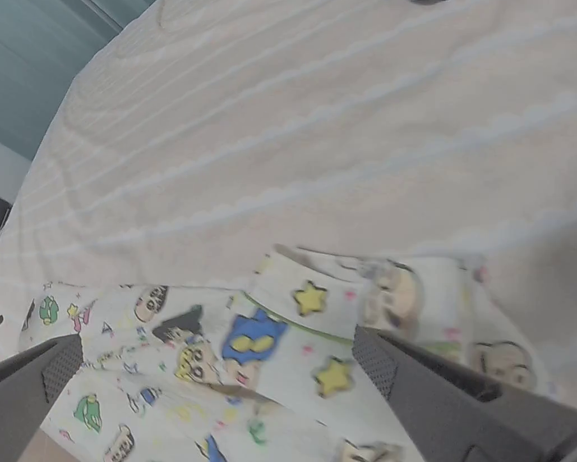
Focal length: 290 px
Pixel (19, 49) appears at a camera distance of 1016 mm.
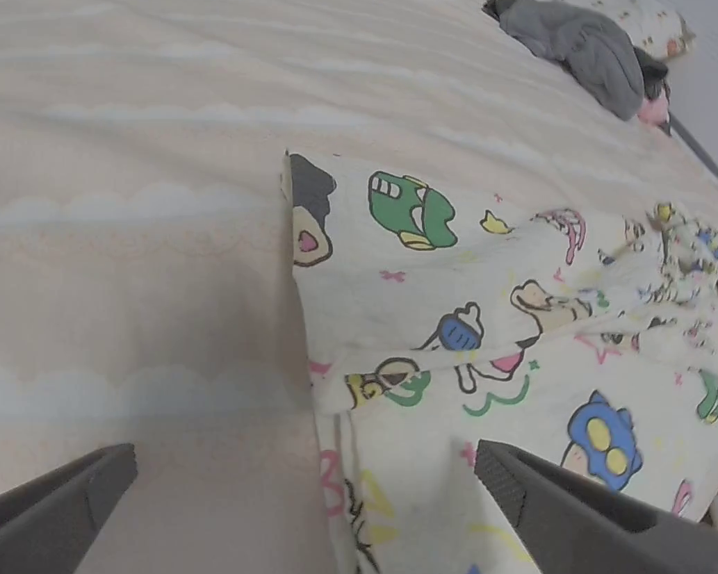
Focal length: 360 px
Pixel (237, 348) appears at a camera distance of 113 mm.
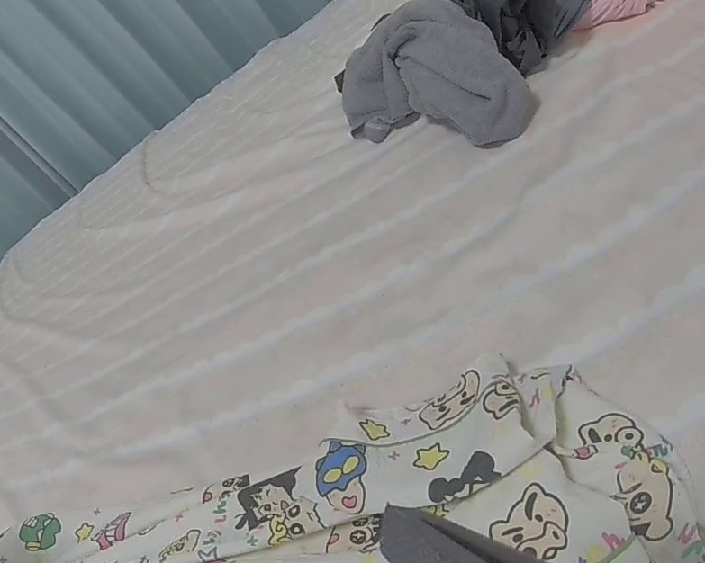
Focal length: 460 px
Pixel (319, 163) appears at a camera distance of 676 mm.
